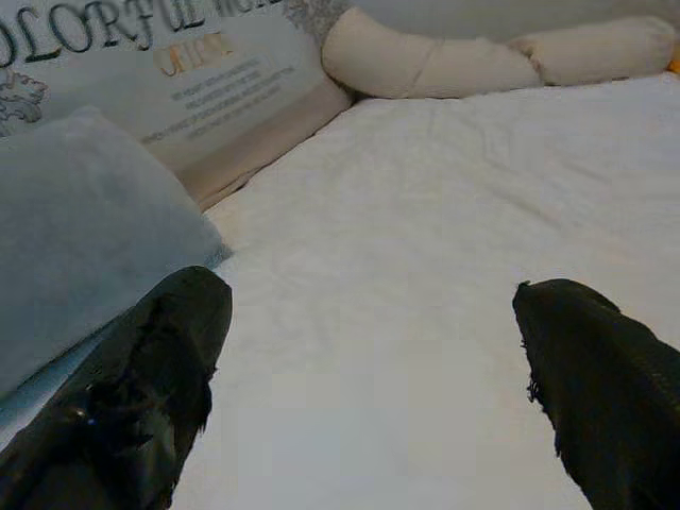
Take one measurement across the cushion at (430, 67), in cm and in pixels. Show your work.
Actual size ≈ 45.9 cm
Edges: (325, 41), (514, 88)
Size in pixels = √((514 - 325)² + (88 - 41)²) = 195 px
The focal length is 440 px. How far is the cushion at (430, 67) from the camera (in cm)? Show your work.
Depth = focal length · actual size / size in pixels = 440 · 45.9 / 195 = 103.6 cm
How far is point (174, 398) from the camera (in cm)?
7.1
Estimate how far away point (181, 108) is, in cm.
67.7
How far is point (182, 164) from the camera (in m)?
0.672
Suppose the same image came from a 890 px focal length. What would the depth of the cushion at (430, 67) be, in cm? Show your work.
Depth = focal length · actual size / size in pixels = 890 · 45.9 / 195 = 209.5 cm
